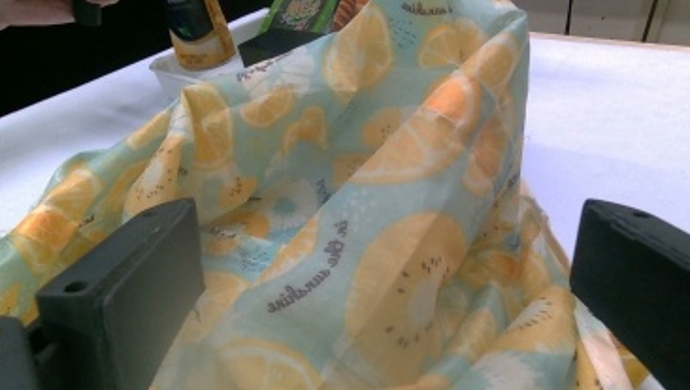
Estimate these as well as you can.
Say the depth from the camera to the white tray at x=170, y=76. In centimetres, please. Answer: It's 41.4 cm away.
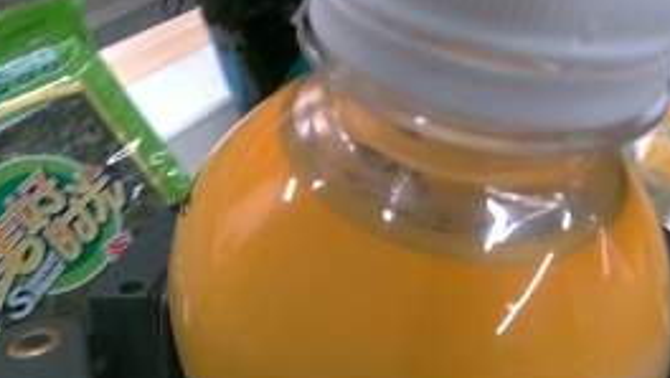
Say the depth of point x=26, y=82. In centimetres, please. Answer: It's 20.5 cm away.
